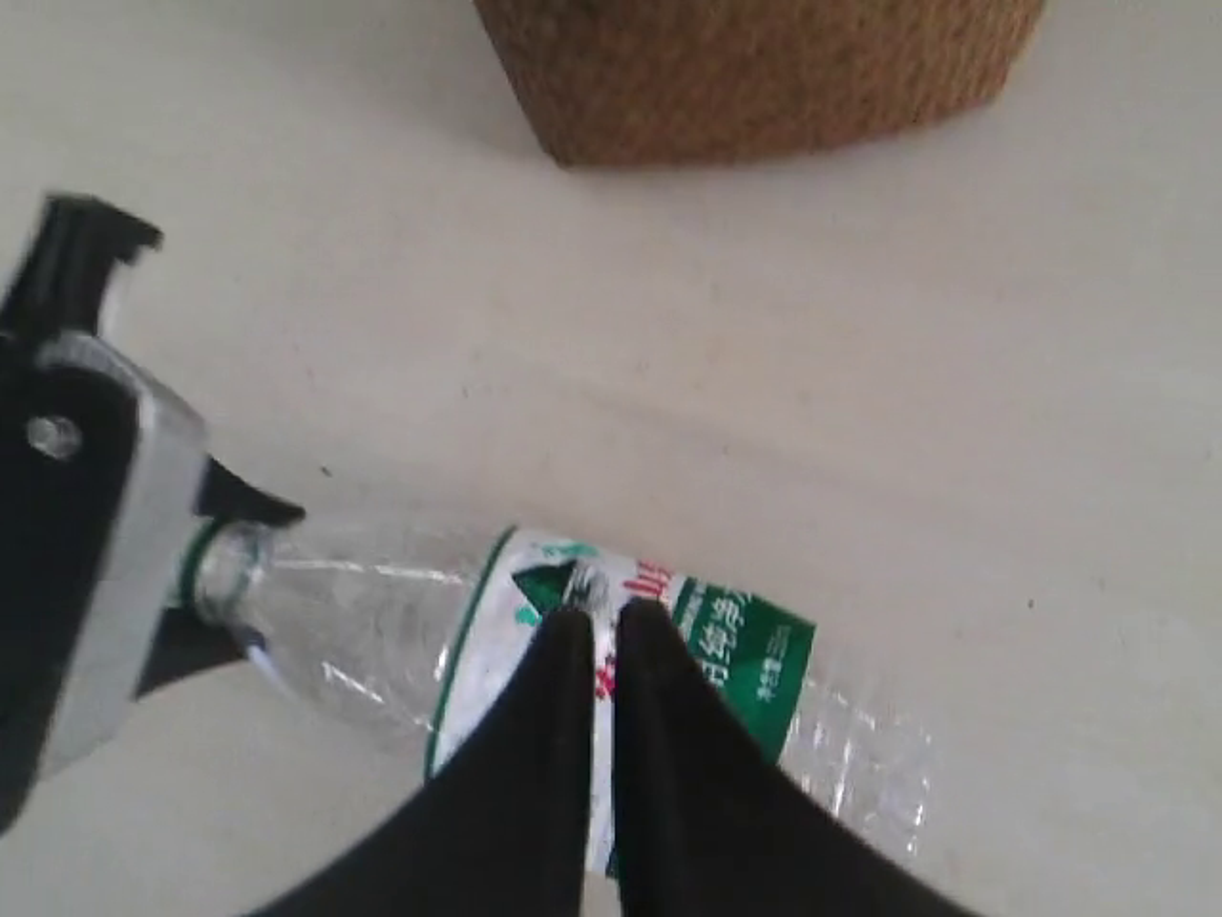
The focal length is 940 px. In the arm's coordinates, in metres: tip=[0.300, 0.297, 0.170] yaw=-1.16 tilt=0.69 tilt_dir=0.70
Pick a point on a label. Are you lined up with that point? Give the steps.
Label: pixel (749, 644)
Going straight down, the gripper lands at: (725, 697)
Gap right in the image ≈ 0.011 m
Gap up in the image ≈ 0.013 m
Image right, in the arm's axes = (cos(yaw), sin(yaw)) = (cos(-1.16), sin(-1.16)) = (0.399, -0.917)
Image up, in the arm's axes = (-sin(yaw), cos(yaw)) = (0.917, 0.399)
Move = gap right × image right + gap up × image up = 0.011 × (0.399, -0.917) + 0.013 × (0.917, 0.399) = (0.016, -0.005) m
Goal = tip + move = (0.300, 0.297) + (0.016, -0.005) = (0.316, 0.292) m
Length of the move = √(0.016² + (-0.005)²) = 0.017 m
Lined up (within 0.02 m)? 0.017 < 0.02, so yes
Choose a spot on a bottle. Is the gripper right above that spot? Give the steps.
Bottle: pixel (396, 625)
Going straight down, the gripper lands at: (725, 697)
Gap right in the image ≈ -0.088 m
Gap up in the image ≈ 0.019 m
Image right, in the arm's axes = (cos(yaw), sin(yaw)) = (cos(-1.16), sin(-1.16)) = (0.399, -0.917)
Image up, in the arm's axes = (-sin(yaw), cos(yaw)) = (0.917, 0.399)
Move = gap right × image right + gap up × image up = -0.088 × (0.399, -0.917) + 0.019 × (0.917, 0.399) = (-0.018, 0.088) m
Goal = tip + move = (0.300, 0.297) + (-0.018, 0.088) = (0.282, 0.385) m
Length of the move = √((-0.018)² + 0.088²) = 0.090 m
Lined up (within 0.02 m)? 0.090 ≥ 0.02, so no
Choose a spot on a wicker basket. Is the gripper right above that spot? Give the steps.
Wicker basket: pixel (621, 81)
Going straight down, the gripper lands at: (725, 697)
Gap right in the image ≈ -0.021 m
Gap up in the image ≈ 0.178 m
Image right, in the arm's axes = (cos(yaw), sin(yaw)) = (cos(-1.16), sin(-1.16)) = (0.399, -0.917)
Image up, in the arm's axes = (-sin(yaw), cos(yaw)) = (0.917, 0.399)
Move = gap right × image right + gap up × image up = -0.021 × (0.399, -0.917) + 0.178 × (0.917, 0.399) = (0.155, 0.090) m
Goal = tip + move = (0.300, 0.297) + (0.155, 0.090) = (0.455, 0.387) m
Length of the move = √(0.155² + 0.090²) = 0.179 m
Lined up (within 0.02 m)? 0.179 ≥ 0.02, so no
